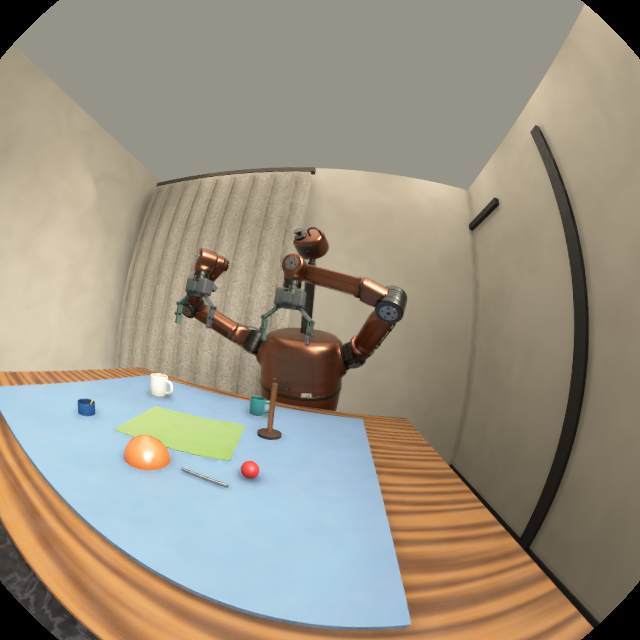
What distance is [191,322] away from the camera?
6.162ft

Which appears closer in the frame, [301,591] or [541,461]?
[301,591]

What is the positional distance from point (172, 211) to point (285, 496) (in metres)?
2.57

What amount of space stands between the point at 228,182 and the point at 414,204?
1748mm

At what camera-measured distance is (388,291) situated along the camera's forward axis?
0.81 metres

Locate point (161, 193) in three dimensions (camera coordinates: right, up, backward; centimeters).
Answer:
(-173.3, 138.3, -209.2)

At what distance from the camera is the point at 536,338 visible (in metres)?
1.03

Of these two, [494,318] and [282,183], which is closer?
[494,318]

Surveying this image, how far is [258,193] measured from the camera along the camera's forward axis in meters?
1.95

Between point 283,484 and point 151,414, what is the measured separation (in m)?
0.44

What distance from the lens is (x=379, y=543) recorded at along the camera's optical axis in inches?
9.41

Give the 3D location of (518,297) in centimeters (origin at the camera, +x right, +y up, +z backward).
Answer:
(127.5, 14.5, -124.1)

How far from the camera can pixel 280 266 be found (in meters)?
1.85

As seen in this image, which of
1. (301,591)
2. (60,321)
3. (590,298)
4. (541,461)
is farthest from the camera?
(60,321)

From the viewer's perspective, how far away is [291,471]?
443 millimetres

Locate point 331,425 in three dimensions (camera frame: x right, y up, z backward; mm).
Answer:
(39, -356, -789)

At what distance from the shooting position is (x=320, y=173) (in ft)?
6.94

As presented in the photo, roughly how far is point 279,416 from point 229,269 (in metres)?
1.40

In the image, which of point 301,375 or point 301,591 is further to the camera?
point 301,375

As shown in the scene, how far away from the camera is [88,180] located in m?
1.31

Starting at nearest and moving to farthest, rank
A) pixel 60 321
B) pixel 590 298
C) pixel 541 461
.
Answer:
pixel 590 298
pixel 541 461
pixel 60 321

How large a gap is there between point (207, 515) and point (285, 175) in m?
2.31

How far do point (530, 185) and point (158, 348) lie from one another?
3080mm
